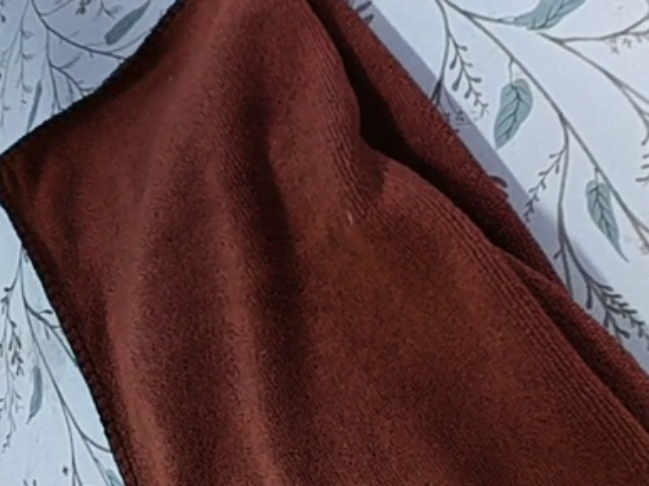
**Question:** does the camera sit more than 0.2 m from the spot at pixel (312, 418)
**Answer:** No

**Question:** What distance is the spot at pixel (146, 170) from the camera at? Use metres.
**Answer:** About 0.200 m

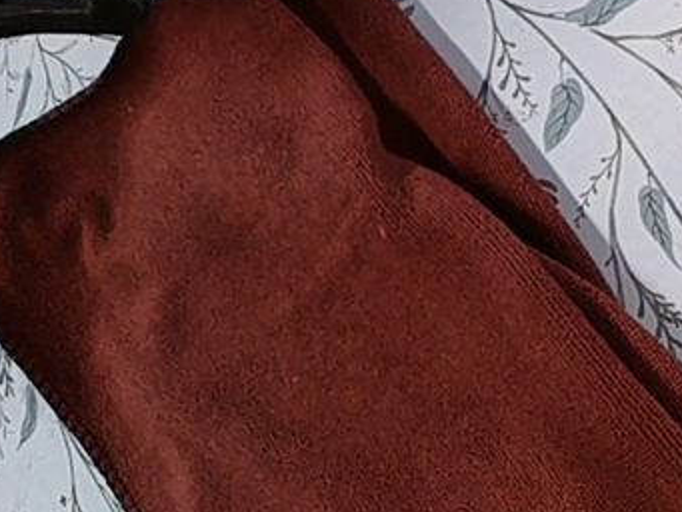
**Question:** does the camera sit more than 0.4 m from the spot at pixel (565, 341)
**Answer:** No

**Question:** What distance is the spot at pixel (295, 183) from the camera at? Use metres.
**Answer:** About 0.196 m

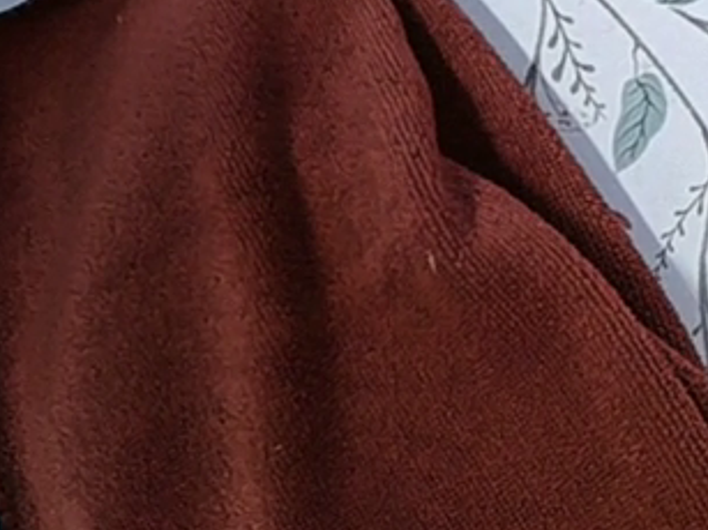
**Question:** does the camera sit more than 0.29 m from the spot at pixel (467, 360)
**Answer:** No

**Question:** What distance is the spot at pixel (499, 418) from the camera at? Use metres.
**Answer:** About 0.140 m

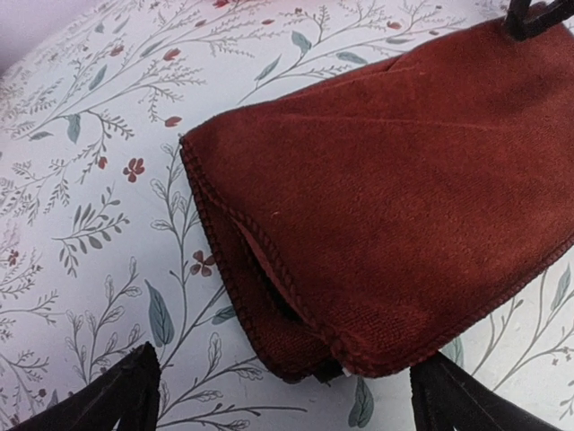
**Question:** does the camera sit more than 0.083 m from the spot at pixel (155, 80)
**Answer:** Yes

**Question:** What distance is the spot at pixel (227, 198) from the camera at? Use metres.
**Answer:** About 0.134 m

